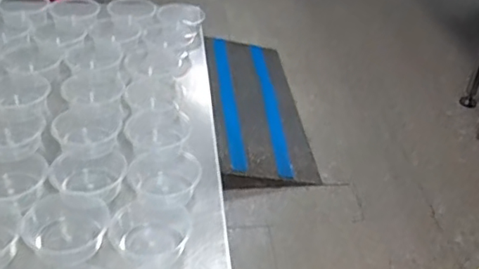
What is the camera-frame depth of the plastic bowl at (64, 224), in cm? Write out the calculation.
Edges: (19, 228), (107, 227)
Real span across the view: about 11.5 cm
Apparent span = sqrt((107 - 19)^2 + (228 - 227)^2) = 88 px
Focal length: about 560 px
Depth = focal length * real span / apparent span = 560 * 11.5 / 88 = 73.2 cm
